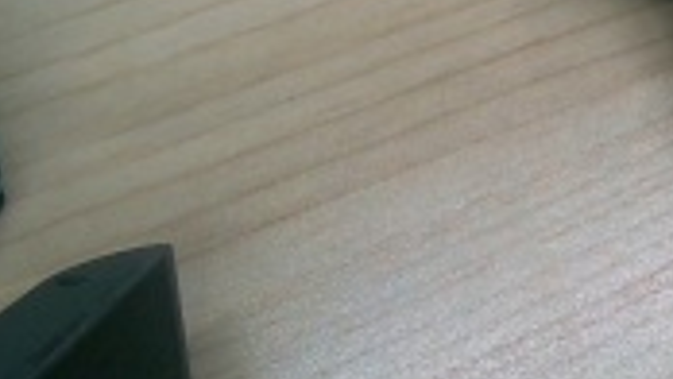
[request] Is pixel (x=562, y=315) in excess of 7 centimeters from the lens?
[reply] Yes
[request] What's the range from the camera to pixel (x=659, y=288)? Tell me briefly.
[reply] Depth: 10.0 centimeters.
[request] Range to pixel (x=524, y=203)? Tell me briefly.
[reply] About 10.8 centimeters from the camera.
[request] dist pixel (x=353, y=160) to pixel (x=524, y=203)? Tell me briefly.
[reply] About 2.4 centimeters, straight-line.
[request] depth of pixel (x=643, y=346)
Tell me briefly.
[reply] Maybe 9.7 centimeters.
